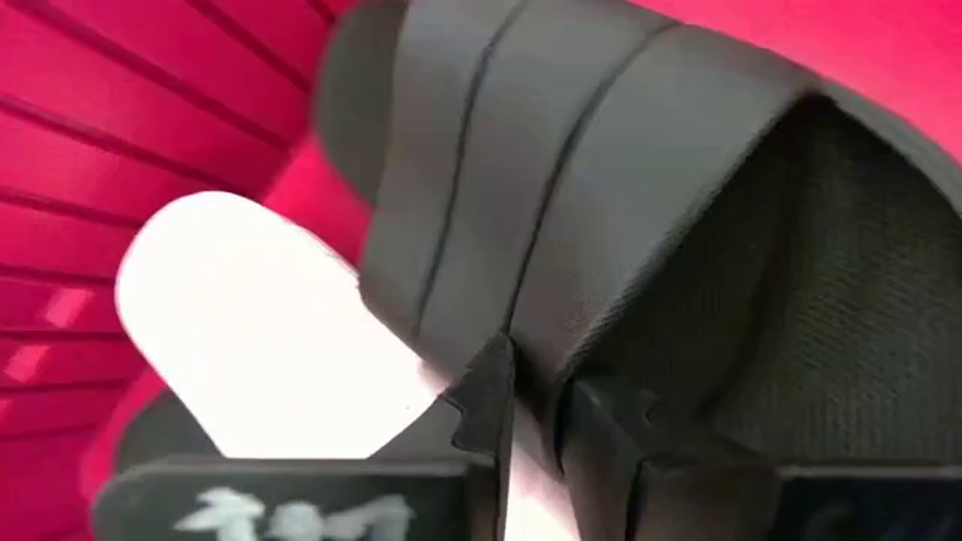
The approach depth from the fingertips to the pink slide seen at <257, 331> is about 0.054 m.
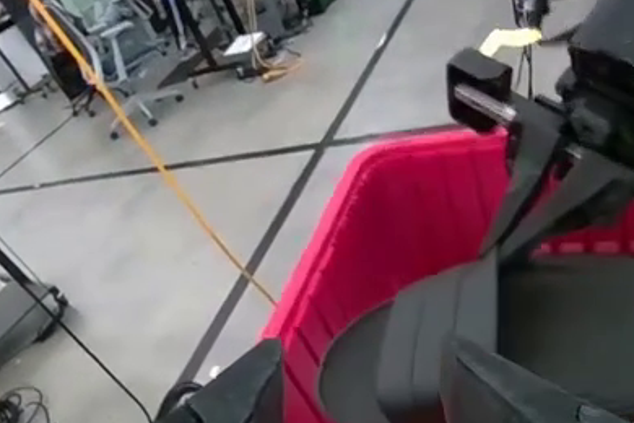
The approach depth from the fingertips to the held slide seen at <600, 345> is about 0.125 m.
